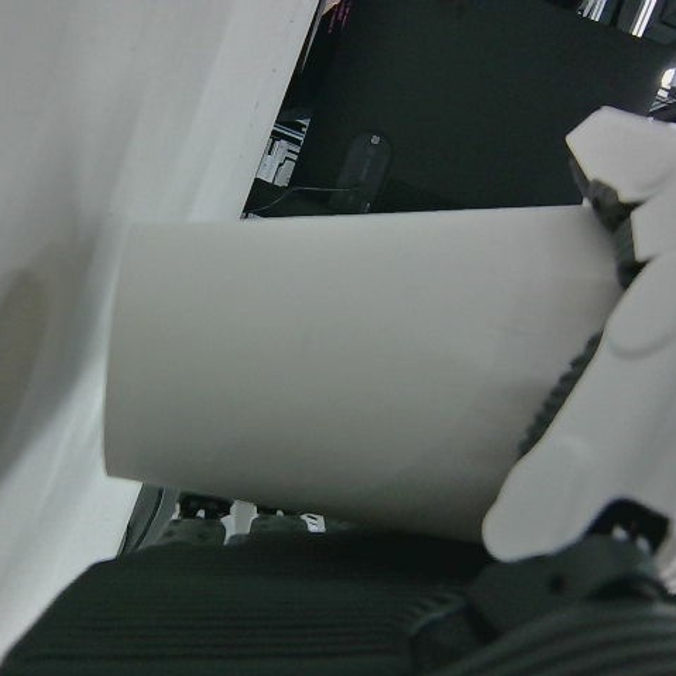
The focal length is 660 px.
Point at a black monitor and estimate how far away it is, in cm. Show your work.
Position in the image: (449, 102)
Opposite edges: (315, 106), (648, 106)
Span in pixels = 648 - 315 = 333 px
Physical span: about 32.9 cm
Distance = focal length * physical span / span in pixels = 660 * 32.9 / 333 = 65.2 cm
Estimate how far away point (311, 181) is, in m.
0.69
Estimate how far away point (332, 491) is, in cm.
12.1
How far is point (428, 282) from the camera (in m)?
0.11
